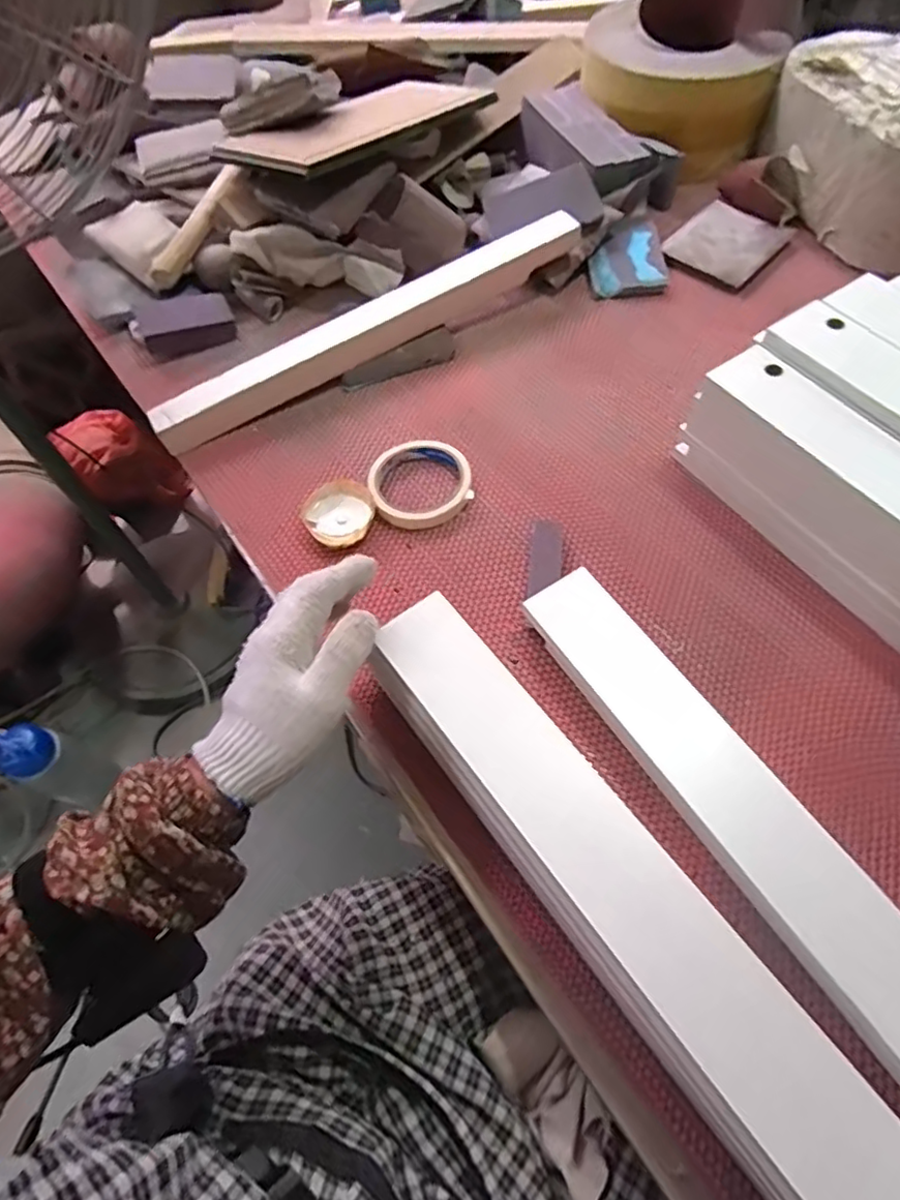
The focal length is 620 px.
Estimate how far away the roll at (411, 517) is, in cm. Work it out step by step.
Opposite edges: (366, 485), (472, 485)
Actual size ≈ 9.9 cm
Size in pixels = 472 - 366 = 106 px
Distance from the camera = focal length × actual size / size in pixels = 620 × 9.9 / 106 = 57.9 cm
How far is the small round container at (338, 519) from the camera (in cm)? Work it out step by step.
Opposite edges: (300, 514), (375, 514)
Actual size ≈ 6.8 cm
Size in pixels = 375 - 300 = 75 px
Distance from the camera = focal length × actual size / size in pixels = 620 × 6.8 / 75 = 56.2 cm
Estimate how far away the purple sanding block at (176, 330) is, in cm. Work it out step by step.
Opposite edges: (130, 333), (234, 316)
Actual size ≈ 11.8 cm
Size in pixels = √((234 - 130)² + (333 - 316)²) = 105 px
Distance from the camera = focal length × actual size / size in pixels = 620 × 11.8 / 105 = 69.7 cm
